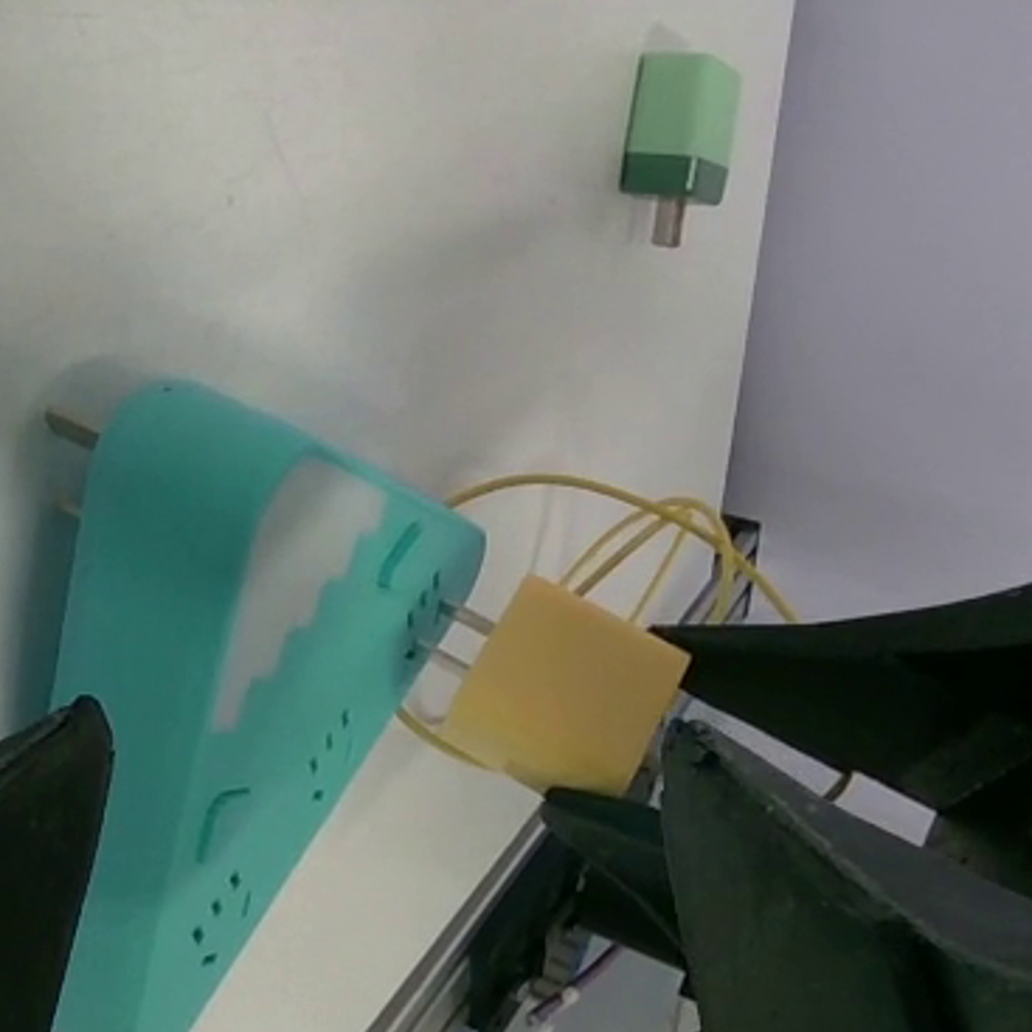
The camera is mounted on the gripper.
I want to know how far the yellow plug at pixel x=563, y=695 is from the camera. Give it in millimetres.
Approx. 239 millimetres.

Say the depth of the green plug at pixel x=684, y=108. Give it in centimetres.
Approx. 36.2 centimetres.

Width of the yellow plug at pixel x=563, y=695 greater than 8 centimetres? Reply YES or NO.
NO.

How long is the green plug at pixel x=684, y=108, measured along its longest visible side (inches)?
Approx. 2.4 inches.

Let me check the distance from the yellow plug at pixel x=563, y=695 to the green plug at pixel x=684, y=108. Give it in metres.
Approx. 0.229 metres.

